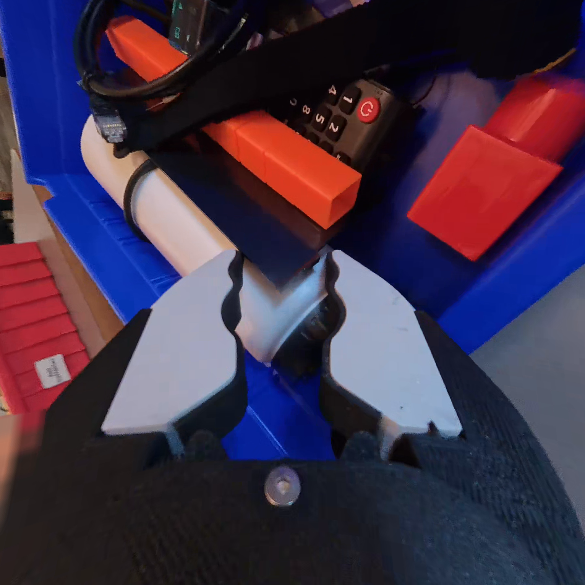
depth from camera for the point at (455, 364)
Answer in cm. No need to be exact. The point at (455, 364) sits about 8 cm away.
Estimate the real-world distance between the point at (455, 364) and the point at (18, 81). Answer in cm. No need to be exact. Somewhere around 29 cm.
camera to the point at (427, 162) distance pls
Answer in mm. Around 143 mm.
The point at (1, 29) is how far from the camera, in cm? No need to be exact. That's 17 cm.
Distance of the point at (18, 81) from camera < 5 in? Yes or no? no
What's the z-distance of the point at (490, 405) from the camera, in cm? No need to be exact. Around 7 cm.
